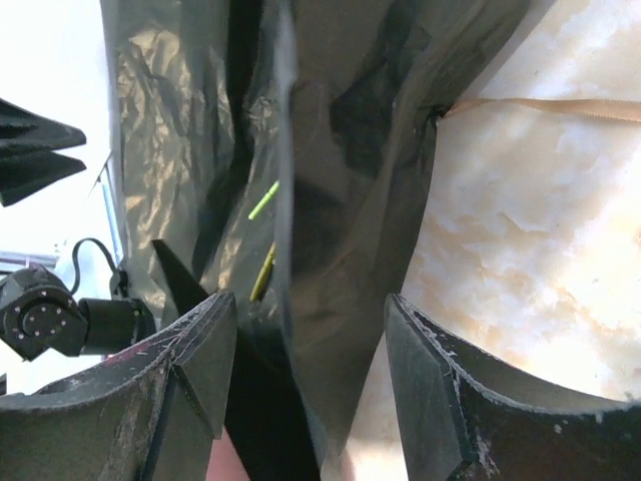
The distance from the camera to the point at (562, 251) is 8.4 inches.
Going straight from the point at (419, 346) to the point at (504, 153) covers 7.1 inches.
The camera is separated from the point at (78, 294) by 26.8 inches.
The direct distance between the point at (361, 64) and the point at (562, 251) works out to 5.4 inches.
Between the point at (3, 44) and the point at (438, 355), the lens is nearest to the point at (438, 355).
Relative to the camera, the point at (504, 153) sits at a depth of 9.5 inches.
The vector from the point at (3, 44) to the point at (438, 355) has a length of 25.2 inches.
